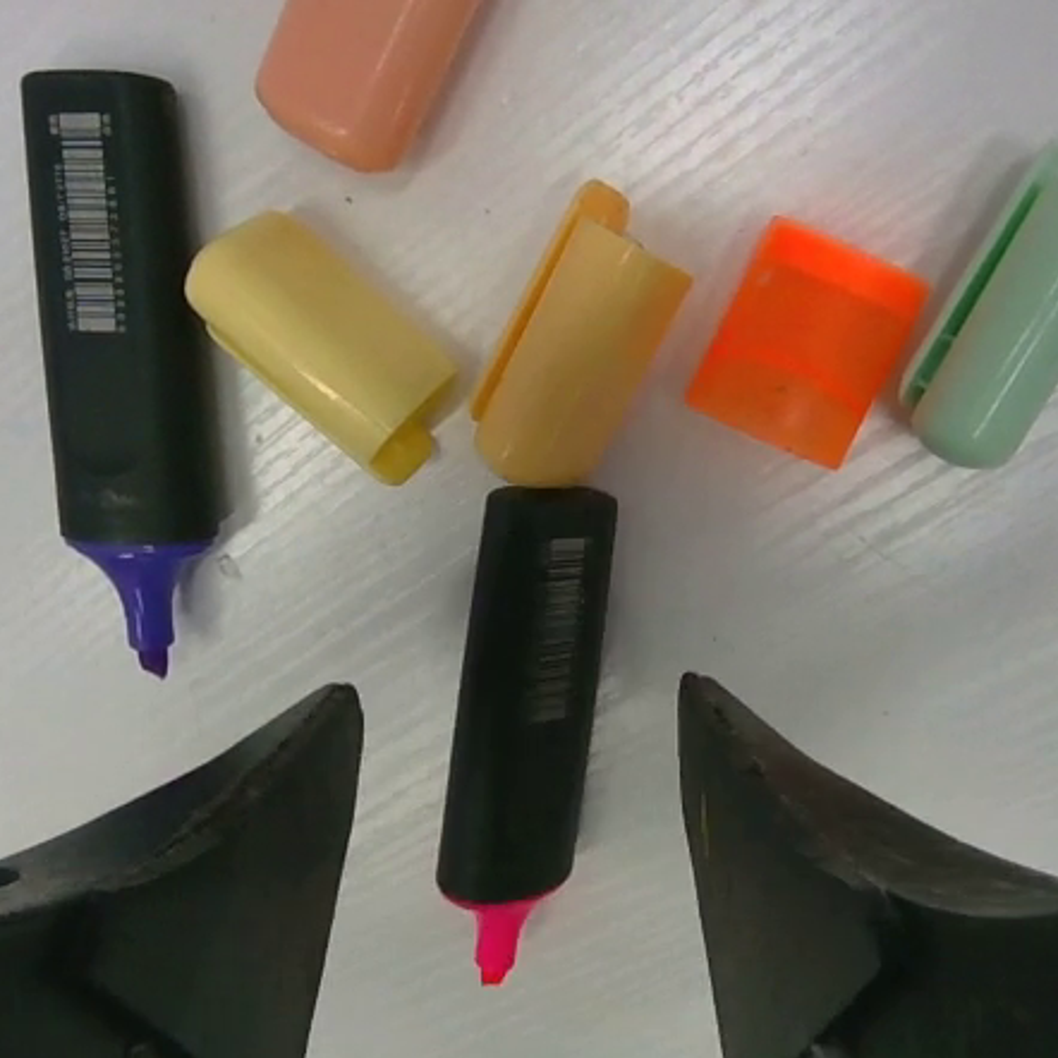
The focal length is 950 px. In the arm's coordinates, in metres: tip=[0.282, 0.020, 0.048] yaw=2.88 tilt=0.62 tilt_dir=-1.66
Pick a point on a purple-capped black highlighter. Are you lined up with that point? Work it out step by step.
Purple-capped black highlighter: at (132, 417)
Spot straight below the gripper: (527, 675)
Error right in the image: about -0.065 m
Error up in the image: about 0.044 m
Image right, in the arm's axes = (cos(yaw), sin(yaw)) = (cos(2.88), sin(2.88)) = (-0.966, 0.259)
Image up, in the arm's axes = (-sin(yaw), cos(yaw)) = (-0.259, -0.966)
Move = error right * image right + error up * image up = -0.065 * (-0.966, 0.259) + 0.044 * (-0.259, -0.966) = (0.051, -0.059) m
New position = tip + move = (0.282, 0.020) + (0.051, -0.059) = (0.333, -0.039) m
Length of the move = sqrt(0.051^2 + (-0.059)^2) = 0.078 m
Lined up (within 0.02 m)? 0.078 >= 0.02, so no
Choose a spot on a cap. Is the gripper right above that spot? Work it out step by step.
Cap: at (1016, 321)
Spot straight below the gripper: (527, 675)
Error right in the image: about 0.071 m
Error up in the image: about 0.057 m
Image right, in the arm's axes = (cos(yaw), sin(yaw)) = (cos(2.88), sin(2.88)) = (-0.966, 0.259)
Image up, in the arm's axes = (-sin(yaw), cos(yaw)) = (-0.259, -0.966)
Move = error right * image right + error up * image up = 0.071 * (-0.966, 0.259) + 0.057 * (-0.259, -0.966) = (-0.083, -0.037) m
New position = tip + move = (0.282, 0.020) + (-0.083, -0.037) = (0.199, -0.017) m
Length of the move = sqrt((-0.083)^2 + (-0.037)^2) = 0.091 m
Lined up (within 0.02 m)? 0.091 >= 0.02, so no
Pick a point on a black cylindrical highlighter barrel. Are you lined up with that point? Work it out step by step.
Black cylindrical highlighter barrel: at (549, 539)
Spot straight below the gripper: (527, 675)
Error right in the image: about 0.003 m
Error up in the image: about 0.023 m
Image right, in the arm's axes = (cos(yaw), sin(yaw)) = (cos(2.88), sin(2.88)) = (-0.966, 0.259)
Image up, in the arm's axes = (-sin(yaw), cos(yaw)) = (-0.259, -0.966)
Move = error right * image right + error up * image up = 0.003 * (-0.966, 0.259) + 0.023 * (-0.259, -0.966) = (-0.009, -0.021) m
New position = tip + move = (0.282, 0.020) + (-0.009, -0.021) = (0.273, -0.001) m
Length of the move = sqrt((-0.009)^2 + (-0.021)^2) = 0.023 m
Lined up (within 0.02 m)? 0.023 >= 0.02, so no
